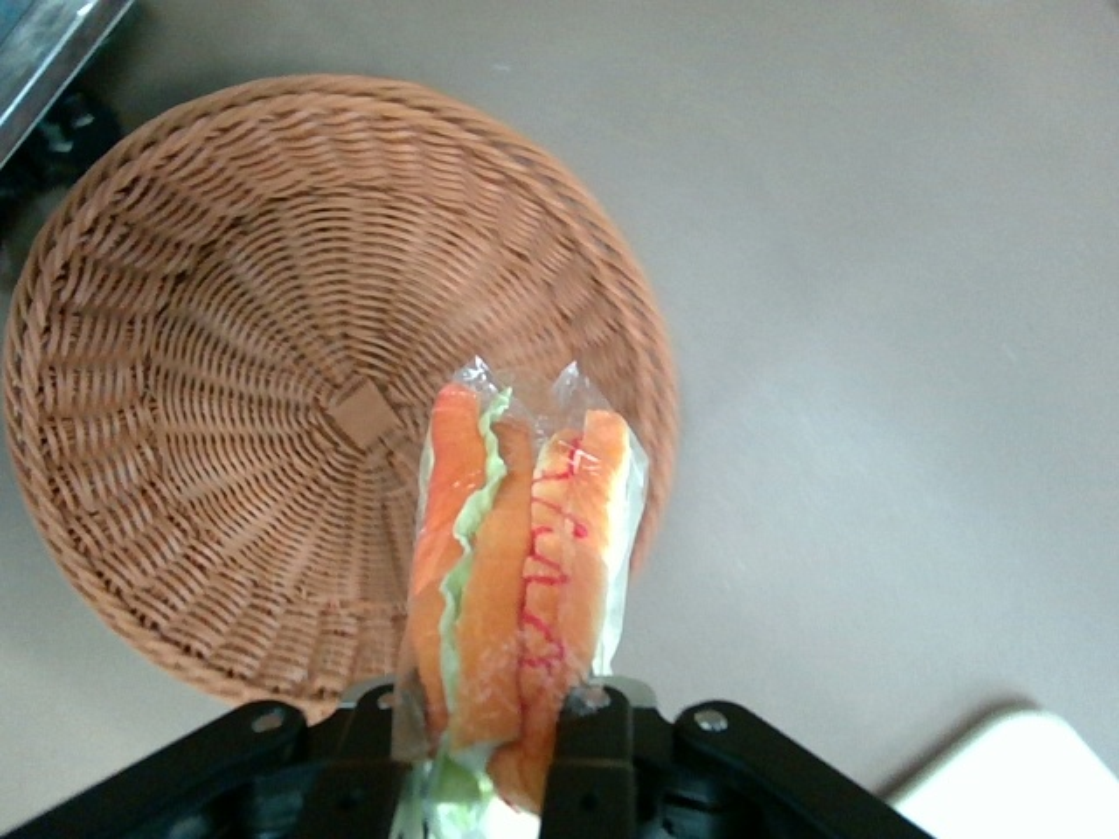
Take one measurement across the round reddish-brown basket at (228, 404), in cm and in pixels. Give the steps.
True size ≈ 28.5 cm
Edges: (33, 517), (616, 232)
Apparent size = √((616 − 33)² + (517 − 232)²) = 649 px
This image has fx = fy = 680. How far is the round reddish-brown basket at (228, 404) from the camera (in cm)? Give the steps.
Distance from the camera = focal length × true size ÷ apparent size = 680 × 28.5 ÷ 649 = 29.9 cm
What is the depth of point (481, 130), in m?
0.28
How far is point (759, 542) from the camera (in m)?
0.38
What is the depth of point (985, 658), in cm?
39.6
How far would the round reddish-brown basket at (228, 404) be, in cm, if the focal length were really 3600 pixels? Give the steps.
Distance from the camera = focal length × true size ÷ apparent size = 3600 × 28.5 ÷ 649 = 158.1 cm
